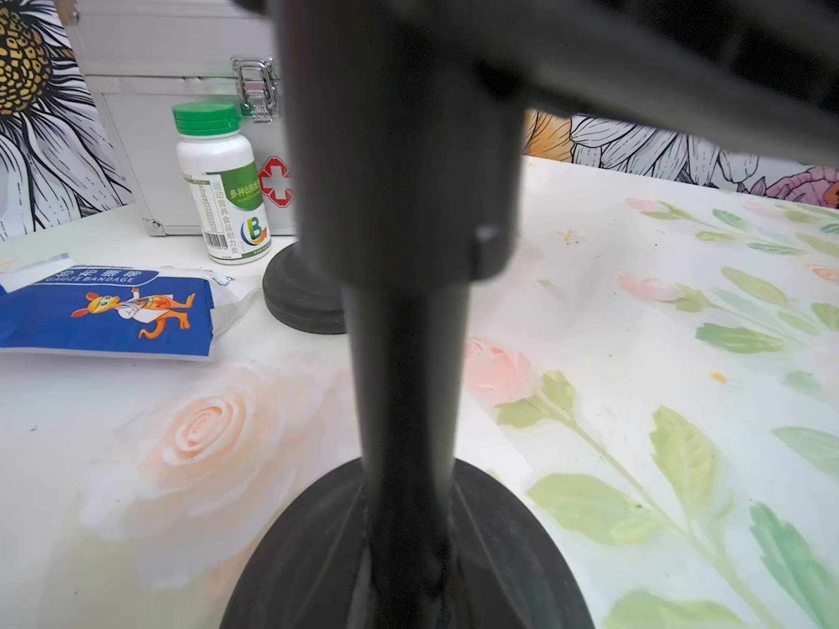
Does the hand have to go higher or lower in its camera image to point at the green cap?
Up.
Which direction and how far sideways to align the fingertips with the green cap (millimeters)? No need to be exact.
142 mm to the left.
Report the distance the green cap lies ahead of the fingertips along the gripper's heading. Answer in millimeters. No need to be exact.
210 mm.
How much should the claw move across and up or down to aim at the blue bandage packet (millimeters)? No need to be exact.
176 mm to the left / 0 mm up.
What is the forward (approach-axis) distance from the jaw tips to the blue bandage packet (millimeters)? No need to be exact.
105 mm.
